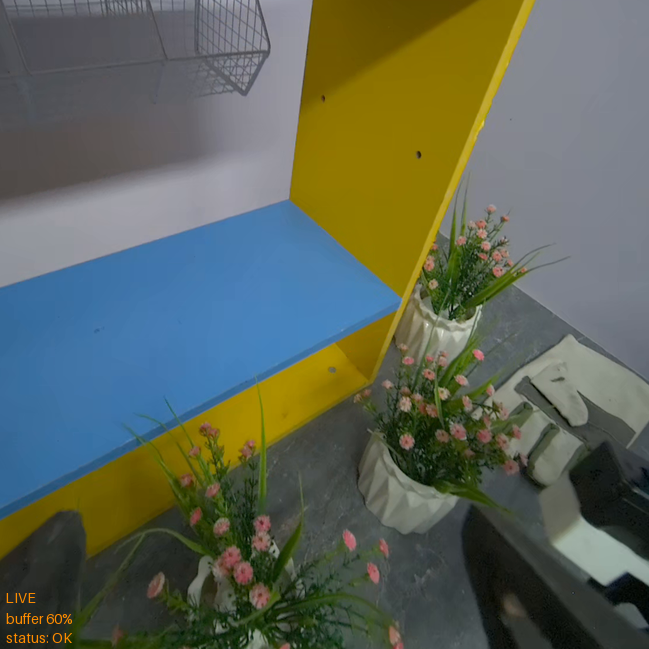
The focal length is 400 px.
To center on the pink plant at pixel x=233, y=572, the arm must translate left.
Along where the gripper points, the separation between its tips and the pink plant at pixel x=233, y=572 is 0.075 meters.
